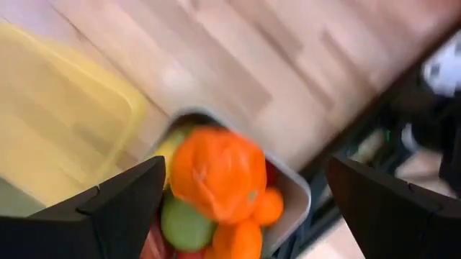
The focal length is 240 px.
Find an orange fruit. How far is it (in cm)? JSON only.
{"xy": [268, 211], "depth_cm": 19.6}
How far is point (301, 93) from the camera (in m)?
0.255
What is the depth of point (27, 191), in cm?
26.9
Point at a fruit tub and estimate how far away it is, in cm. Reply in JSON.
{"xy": [276, 233], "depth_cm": 20.9}
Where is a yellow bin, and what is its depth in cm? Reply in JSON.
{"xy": [73, 108], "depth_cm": 25.1}
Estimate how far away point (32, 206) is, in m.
0.269
